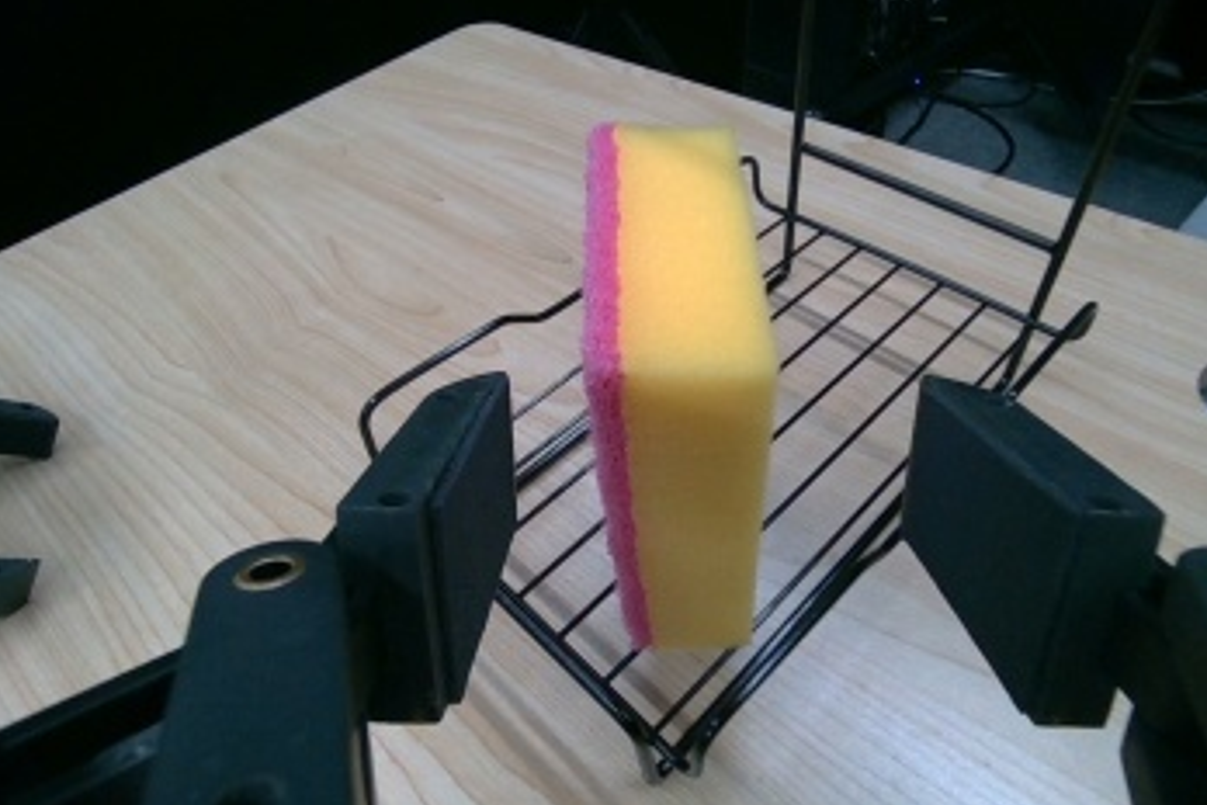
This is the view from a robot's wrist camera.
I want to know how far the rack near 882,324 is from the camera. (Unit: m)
It's 0.315 metres away.
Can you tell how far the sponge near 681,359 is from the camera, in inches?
About 4.4 inches.
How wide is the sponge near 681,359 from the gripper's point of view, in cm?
Roughly 2.8 centimetres.
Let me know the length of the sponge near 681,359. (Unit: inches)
Best guess, 4.5 inches.
